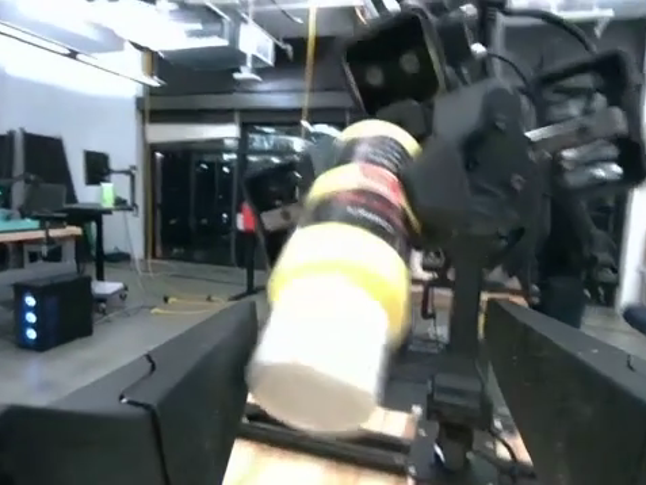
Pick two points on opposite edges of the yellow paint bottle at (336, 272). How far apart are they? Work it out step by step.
Actual size ≈ 3.3 cm
Edges: (281, 251), (409, 301)
Size in pixels = sqrt((409 - 281)^2 + (301 - 251)^2) = 137 px
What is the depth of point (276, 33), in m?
5.092
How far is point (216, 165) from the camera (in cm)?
587.9
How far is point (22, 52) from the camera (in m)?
4.747
